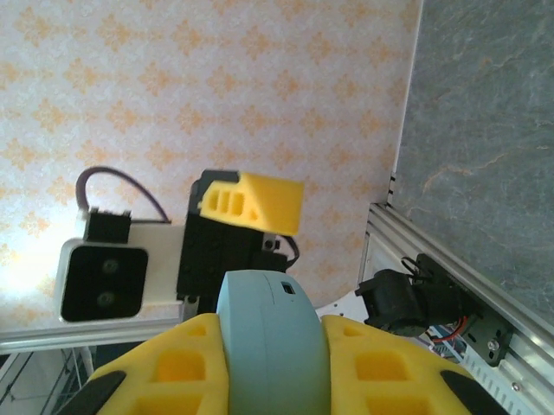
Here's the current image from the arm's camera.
What's the distance from my viewpoint to the case at (273, 346)? Reply in plain English.

Somewhere near 3.0 inches.

depth from camera for the point at (500, 334)
Reply in plain English.

Roughly 17.0 inches.

Say which is nearer to the lens: the point at (145, 316) or the point at (490, 318). Reply in plain English.

Should be the point at (490, 318).

Along the viewing direction, how far away is the point at (80, 109)? Reply in plain English.

The depth is 24.0 inches.

Estimate the depth separation of the point at (385, 62) relative to the point at (274, 314). Reply in plain English.

23.7 inches behind.

Straight-line distance, the point at (500, 334) to the case at (273, 346)? Reply in plain English.

About 18.7 inches apart.

Let me know the depth of the point at (507, 167). Reply in plain English.

About 16.6 inches.

Estimate, in the real 3D scene, the distance from the point at (274, 314) to the point at (80, 109). Reply in plain English.

26.4 inches

